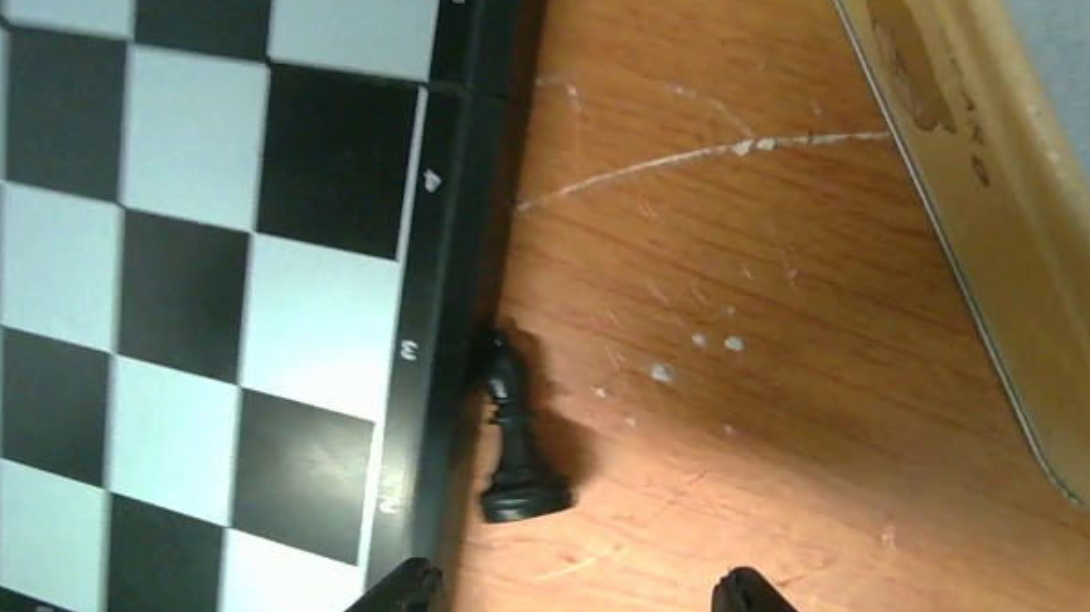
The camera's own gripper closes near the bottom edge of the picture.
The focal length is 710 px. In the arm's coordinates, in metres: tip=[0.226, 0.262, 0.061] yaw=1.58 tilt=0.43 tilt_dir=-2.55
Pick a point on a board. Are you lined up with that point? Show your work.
Board: pixel (262, 117)
Where the gripper would land: (649, 479)
Offset right in the picture ≈ -0.071 m
Offset up in the picture ≈ 0.073 m
Picture right, in the arm's axes = (cos(yaw), sin(yaw)) = (cos(1.58), sin(1.58)) = (-0.009, 1.000)
Picture up, in the arm's axes = (-sin(yaw), cos(yaw)) = (-1.000, -0.009)
Move = offset right · picture right + offset up · picture up = -0.071 · (-0.009, 1.000) + 0.073 · (-1.000, -0.009) = (-0.072, -0.072) m
Goal = tip + move = (0.226, 0.262) + (-0.072, -0.072) = (0.154, 0.190) m
Distance to move = √((-0.072)² + (-0.072)²) = 0.102 m
Lined up (within 0.02 m)? 0.102 ≥ 0.02, so no
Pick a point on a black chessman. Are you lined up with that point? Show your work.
Black chessman: pixel (529, 489)
Where the gripper would land: (649, 479)
Offset right in the picture ≈ -0.023 m
Offset up in the picture ≈ -0.001 m
Picture right, in the arm's axes = (cos(yaw), sin(yaw)) = (cos(1.58), sin(1.58)) = (-0.009, 1.000)
Picture up, in the arm's axes = (-sin(yaw), cos(yaw)) = (-1.000, -0.009)
Move = offset right · picture right + offset up · picture up = -0.023 · (-0.009, 1.000) + (-0.001) · (-1.000, -0.009) = (0.001, -0.023) m
Goal = tip + move = (0.226, 0.262) + (0.001, -0.023) = (0.227, 0.239) m
Distance to move = √(0.001² + (-0.023)²) = 0.023 m
Lined up (within 0.02 m)? 0.023 ≥ 0.02, so no
